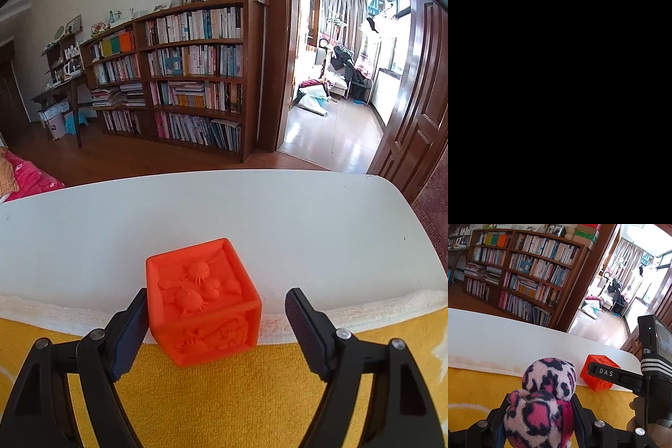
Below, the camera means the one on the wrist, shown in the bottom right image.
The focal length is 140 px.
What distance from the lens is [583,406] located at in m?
0.212

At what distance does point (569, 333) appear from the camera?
6.617 ft

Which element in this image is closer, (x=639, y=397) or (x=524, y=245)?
(x=639, y=397)

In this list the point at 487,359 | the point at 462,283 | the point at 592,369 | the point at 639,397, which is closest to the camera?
the point at 639,397

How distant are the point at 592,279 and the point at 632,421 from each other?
1.495m

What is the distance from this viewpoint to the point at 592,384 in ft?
0.817

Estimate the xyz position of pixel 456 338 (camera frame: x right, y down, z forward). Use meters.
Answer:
(-0.207, -0.005, 0.230)

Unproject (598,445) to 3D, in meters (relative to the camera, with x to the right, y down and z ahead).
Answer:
(0.023, 0.055, 0.055)

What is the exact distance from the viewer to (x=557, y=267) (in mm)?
1327

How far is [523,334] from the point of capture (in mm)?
326

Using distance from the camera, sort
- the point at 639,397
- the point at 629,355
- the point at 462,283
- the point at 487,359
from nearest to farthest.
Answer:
the point at 639,397 < the point at 487,359 < the point at 629,355 < the point at 462,283

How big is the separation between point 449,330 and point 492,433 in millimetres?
285

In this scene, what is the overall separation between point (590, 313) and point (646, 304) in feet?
6.252

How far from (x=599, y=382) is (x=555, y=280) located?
4.390ft

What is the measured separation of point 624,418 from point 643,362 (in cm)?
15.1

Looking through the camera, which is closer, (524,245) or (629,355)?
(629,355)

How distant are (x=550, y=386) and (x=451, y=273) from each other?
230.1 cm

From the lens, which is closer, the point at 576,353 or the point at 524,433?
the point at 524,433

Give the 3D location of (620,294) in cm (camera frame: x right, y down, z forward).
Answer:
(188.9, -134.5, 396.9)

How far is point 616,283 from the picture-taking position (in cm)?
400.4

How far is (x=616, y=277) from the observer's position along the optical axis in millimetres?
4160

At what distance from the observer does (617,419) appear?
0.699ft

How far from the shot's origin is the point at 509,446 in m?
0.116
